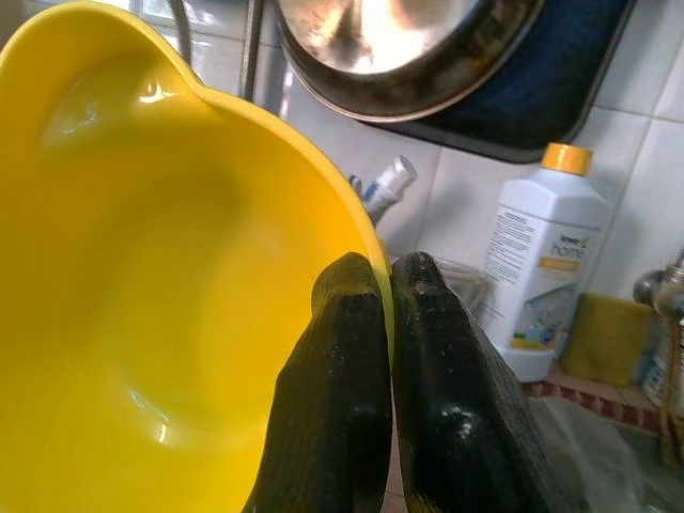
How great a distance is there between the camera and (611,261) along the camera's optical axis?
1.506ft

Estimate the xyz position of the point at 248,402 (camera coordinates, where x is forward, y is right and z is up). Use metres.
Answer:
(0.147, -0.032, -0.052)

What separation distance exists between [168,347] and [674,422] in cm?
46.8

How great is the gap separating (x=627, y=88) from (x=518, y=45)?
0.14 m

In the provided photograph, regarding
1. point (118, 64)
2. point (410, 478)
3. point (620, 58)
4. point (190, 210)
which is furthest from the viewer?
point (620, 58)

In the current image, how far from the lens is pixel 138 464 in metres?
0.15

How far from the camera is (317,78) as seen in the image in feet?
1.42

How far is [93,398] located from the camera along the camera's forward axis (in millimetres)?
157

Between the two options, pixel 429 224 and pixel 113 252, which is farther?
pixel 429 224

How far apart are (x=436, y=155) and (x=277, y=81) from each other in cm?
19.8

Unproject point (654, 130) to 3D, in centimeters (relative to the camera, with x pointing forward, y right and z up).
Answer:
(43.0, 31.3, 12.1)

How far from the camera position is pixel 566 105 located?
40.0cm

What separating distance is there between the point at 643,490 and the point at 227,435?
0.42m

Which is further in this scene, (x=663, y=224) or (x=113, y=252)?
(x=663, y=224)

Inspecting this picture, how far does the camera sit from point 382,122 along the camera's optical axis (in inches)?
17.26

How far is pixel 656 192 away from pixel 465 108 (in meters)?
0.22

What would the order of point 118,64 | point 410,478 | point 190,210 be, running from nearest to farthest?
1. point 410,478
2. point 118,64
3. point 190,210

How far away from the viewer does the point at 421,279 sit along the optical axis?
0.08m

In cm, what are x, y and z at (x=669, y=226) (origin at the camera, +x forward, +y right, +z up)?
(44.2, 33.7, 2.6)

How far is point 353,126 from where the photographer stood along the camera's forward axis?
481 millimetres

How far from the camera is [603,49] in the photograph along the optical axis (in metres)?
0.38

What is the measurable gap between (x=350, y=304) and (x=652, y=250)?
0.50 meters

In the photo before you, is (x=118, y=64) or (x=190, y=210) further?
(x=190, y=210)
